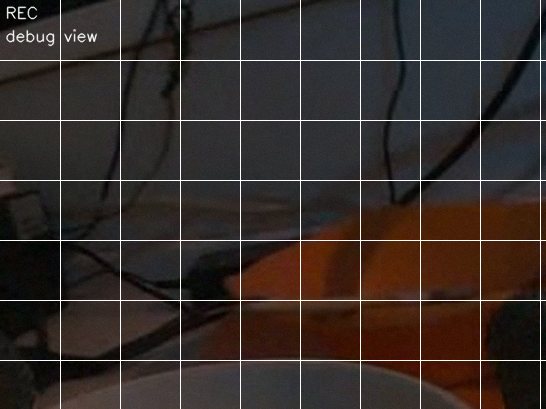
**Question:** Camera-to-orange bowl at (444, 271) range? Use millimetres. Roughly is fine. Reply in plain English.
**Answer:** 422mm from the camera.

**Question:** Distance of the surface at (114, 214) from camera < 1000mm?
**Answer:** yes

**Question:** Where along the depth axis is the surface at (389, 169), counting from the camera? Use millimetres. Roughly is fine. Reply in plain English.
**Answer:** 525mm, roughly.

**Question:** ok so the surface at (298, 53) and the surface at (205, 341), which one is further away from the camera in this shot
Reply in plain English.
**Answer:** It would be the surface at (298, 53).

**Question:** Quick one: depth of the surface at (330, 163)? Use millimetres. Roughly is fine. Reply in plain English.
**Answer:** Approximately 543mm.

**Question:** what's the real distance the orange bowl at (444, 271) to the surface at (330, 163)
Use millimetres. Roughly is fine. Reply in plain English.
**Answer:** About 147mm.

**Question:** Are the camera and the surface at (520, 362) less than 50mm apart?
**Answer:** no

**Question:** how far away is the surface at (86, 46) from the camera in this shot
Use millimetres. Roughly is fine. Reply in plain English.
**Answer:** I'd estimate 581mm.

